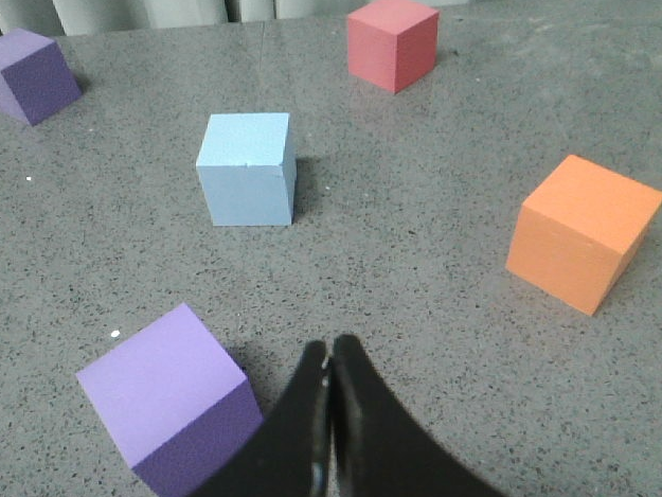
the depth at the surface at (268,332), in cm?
33.6
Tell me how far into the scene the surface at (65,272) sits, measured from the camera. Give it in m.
0.377
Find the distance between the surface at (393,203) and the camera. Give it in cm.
40.5
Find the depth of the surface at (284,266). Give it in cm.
37.1
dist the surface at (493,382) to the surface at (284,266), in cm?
15.6
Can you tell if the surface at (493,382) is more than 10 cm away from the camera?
yes
